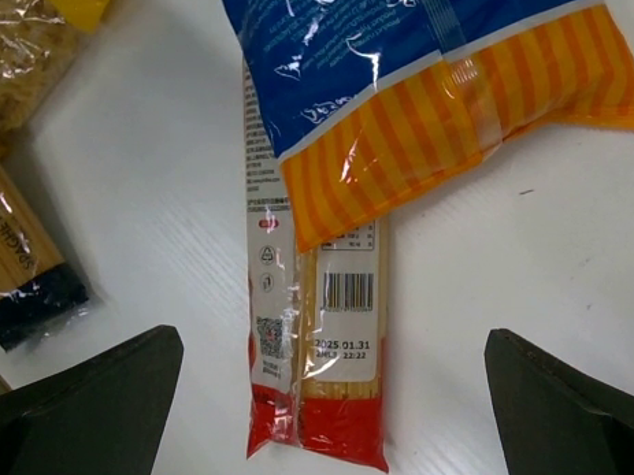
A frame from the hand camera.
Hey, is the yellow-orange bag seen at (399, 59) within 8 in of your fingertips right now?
Yes.

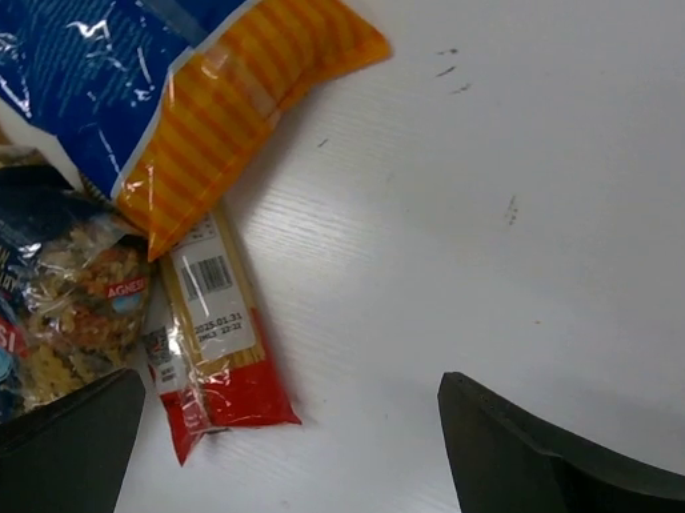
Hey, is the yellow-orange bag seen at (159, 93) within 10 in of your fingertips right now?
Yes.

